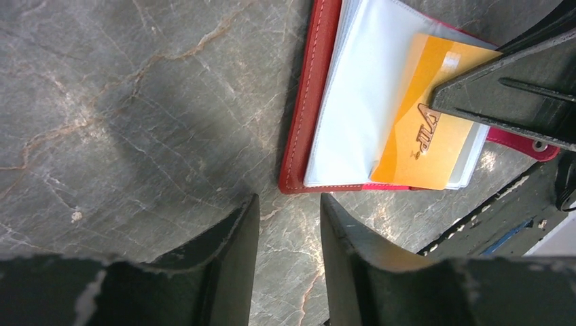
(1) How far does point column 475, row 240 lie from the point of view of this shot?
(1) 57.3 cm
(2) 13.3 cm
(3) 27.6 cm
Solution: 3
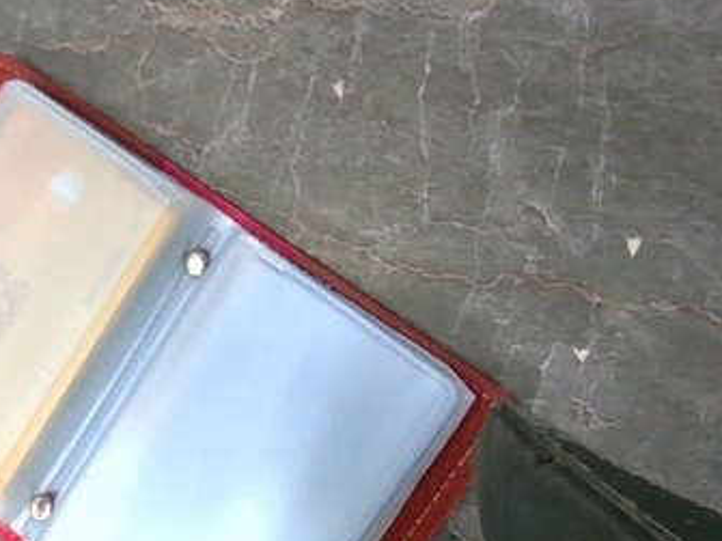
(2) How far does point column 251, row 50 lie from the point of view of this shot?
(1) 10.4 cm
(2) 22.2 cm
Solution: 2
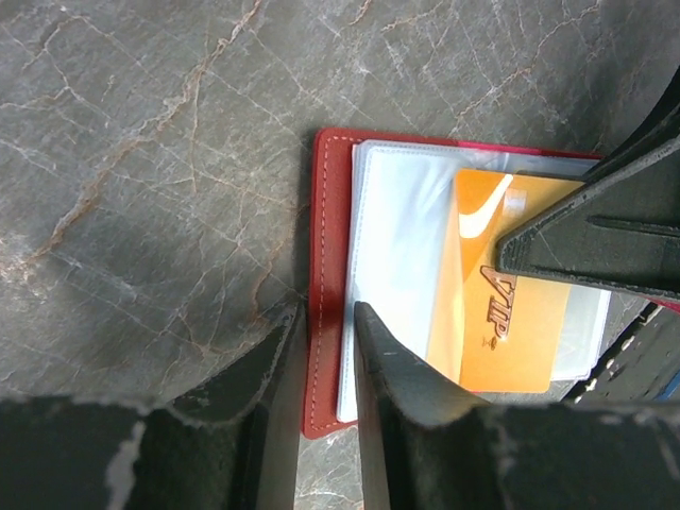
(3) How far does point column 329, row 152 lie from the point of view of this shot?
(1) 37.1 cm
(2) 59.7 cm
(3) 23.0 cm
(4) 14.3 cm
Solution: 4
